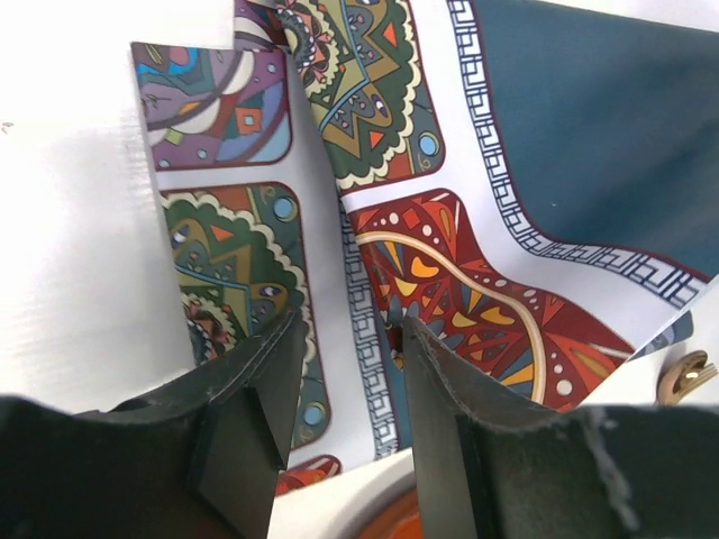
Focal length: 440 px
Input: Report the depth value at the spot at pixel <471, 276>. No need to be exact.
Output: 19 cm
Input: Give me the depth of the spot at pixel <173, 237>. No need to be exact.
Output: 15 cm
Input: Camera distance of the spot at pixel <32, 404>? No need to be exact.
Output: 4 cm
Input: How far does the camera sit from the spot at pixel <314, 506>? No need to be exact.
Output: 21 cm
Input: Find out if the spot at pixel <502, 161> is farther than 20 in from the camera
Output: no
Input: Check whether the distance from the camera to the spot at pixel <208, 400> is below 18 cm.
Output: yes
